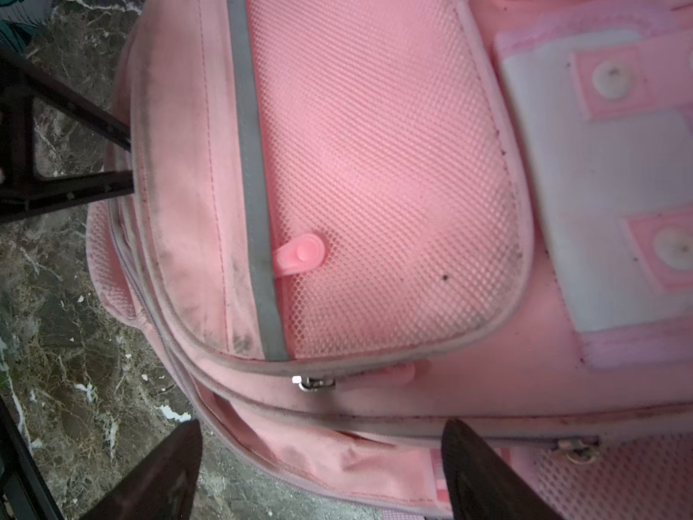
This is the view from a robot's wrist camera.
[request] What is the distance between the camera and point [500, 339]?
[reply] Around 10.4 centimetres.
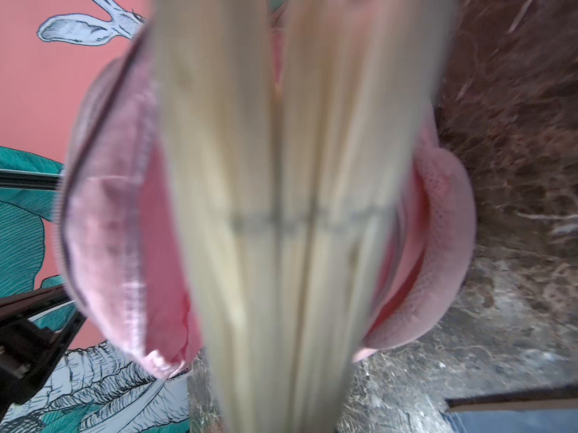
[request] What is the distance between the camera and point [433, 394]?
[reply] Around 18.8 centimetres.
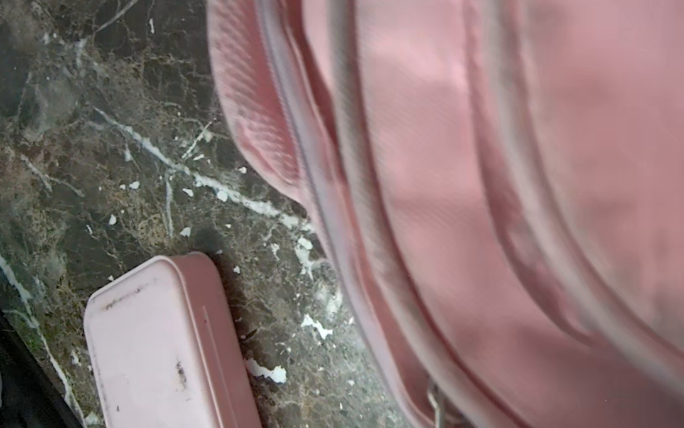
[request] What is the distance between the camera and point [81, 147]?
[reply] Around 34.6 centimetres.
